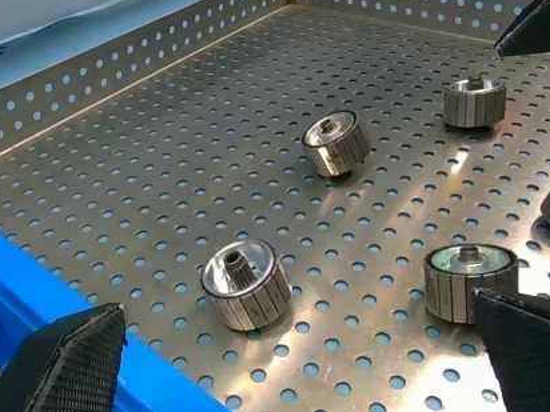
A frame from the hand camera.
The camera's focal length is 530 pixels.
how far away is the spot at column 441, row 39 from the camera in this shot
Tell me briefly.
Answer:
That's 48.8 centimetres.
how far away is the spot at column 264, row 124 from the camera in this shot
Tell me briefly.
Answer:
That's 38.6 centimetres.
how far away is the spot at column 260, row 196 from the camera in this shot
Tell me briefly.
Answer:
That's 32.2 centimetres.
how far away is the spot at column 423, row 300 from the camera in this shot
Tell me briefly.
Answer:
That's 24.3 centimetres.
